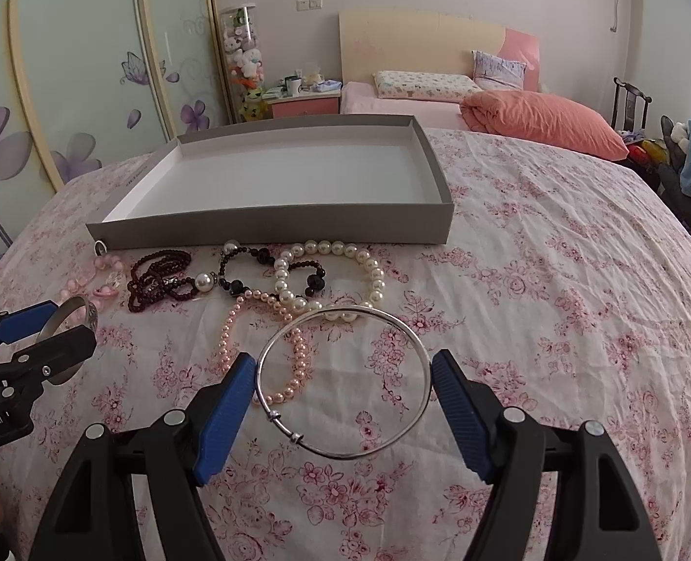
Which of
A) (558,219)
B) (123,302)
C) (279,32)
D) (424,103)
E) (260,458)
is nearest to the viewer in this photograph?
(260,458)

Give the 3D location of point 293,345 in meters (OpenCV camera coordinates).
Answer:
(-0.028, 0.035, 0.161)

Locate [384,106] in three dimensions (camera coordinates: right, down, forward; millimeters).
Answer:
(205, -915, 1389)

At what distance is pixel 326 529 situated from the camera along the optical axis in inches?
3.74

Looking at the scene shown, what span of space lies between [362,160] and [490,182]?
0.444 ft

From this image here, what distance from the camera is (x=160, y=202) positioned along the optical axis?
0.912ft

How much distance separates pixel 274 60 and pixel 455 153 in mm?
2092

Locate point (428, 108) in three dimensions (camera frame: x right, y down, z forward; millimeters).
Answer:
(434, -895, 1344)

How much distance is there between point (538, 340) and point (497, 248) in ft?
0.265

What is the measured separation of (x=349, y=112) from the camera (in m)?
1.349

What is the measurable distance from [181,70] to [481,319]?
193.2 cm

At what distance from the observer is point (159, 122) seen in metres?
1.183

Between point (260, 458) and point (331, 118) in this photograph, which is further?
point (331, 118)

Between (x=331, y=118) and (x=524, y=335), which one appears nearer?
(x=524, y=335)

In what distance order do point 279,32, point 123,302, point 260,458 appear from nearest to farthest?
point 260,458
point 123,302
point 279,32

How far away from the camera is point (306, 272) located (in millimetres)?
197

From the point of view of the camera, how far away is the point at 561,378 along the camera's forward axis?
0.131 metres

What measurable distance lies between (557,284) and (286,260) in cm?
19.1

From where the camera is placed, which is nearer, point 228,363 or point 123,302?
point 228,363

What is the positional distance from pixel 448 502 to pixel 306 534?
63 mm

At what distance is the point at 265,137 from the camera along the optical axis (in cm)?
34.7

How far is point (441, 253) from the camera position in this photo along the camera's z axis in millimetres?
203

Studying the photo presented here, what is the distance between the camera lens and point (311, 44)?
5.320 ft
